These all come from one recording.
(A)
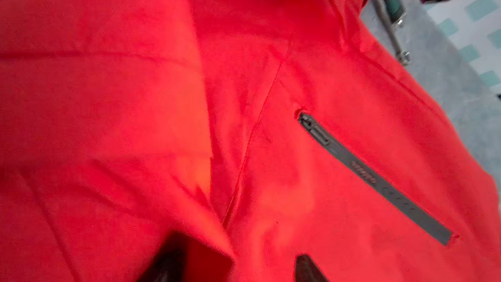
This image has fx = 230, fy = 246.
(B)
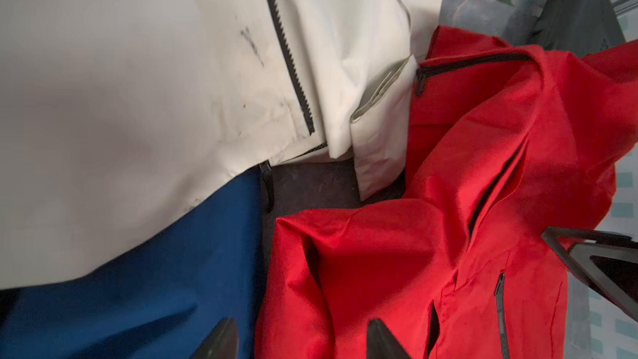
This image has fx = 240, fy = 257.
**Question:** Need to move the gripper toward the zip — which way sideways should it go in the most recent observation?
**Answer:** Right.

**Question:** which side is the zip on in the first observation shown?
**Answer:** Right.

